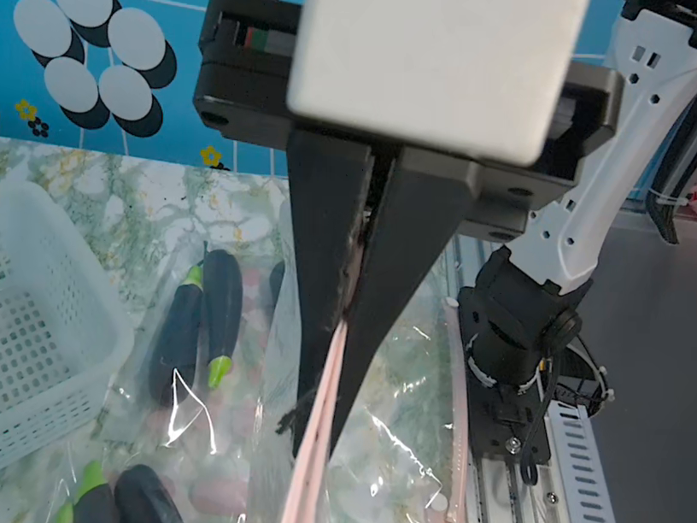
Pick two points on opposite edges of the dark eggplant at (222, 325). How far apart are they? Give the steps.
Actual size ≈ 14.3 cm
Endpoints: (222, 249), (222, 381)
Size in the image = 381 - 249 = 132 px
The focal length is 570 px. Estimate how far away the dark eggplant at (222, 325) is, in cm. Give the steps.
Distance = focal length * actual size / size in the image = 570 * 14.3 / 132 = 61.8 cm
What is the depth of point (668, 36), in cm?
34.4
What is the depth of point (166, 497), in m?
0.464
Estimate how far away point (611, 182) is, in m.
0.399
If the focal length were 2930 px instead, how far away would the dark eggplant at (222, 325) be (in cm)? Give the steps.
Distance = focal length * actual size / size in the image = 2930 * 14.3 / 132 = 317.4 cm
